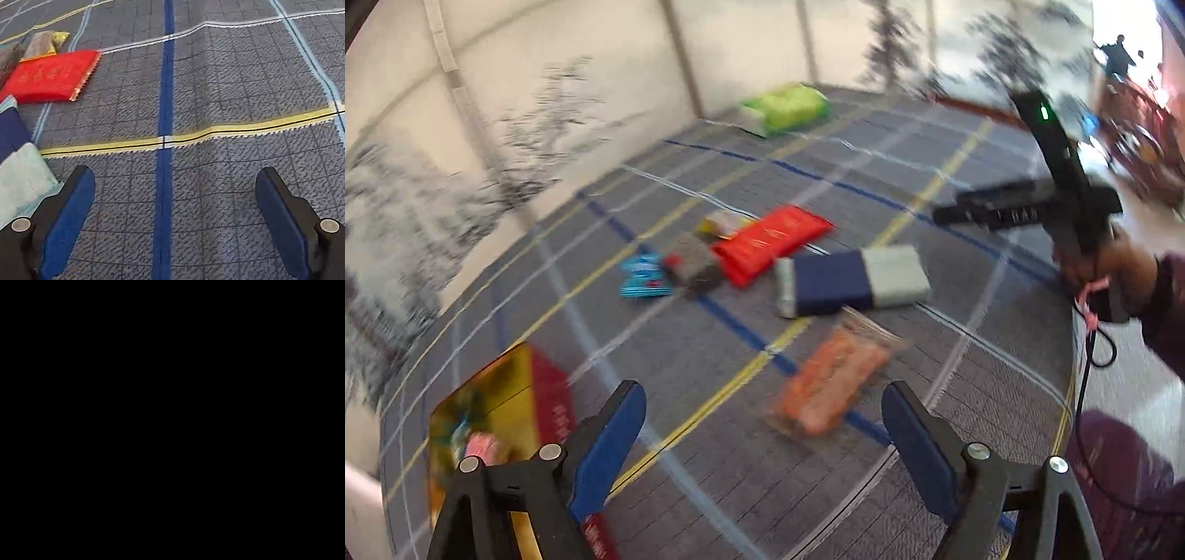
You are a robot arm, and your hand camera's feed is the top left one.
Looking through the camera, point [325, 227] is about 2.8 inches away.
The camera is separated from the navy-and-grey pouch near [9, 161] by 6.5 inches.
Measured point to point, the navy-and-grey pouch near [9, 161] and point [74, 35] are 7.0 inches apart.
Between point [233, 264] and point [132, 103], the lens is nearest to point [233, 264].
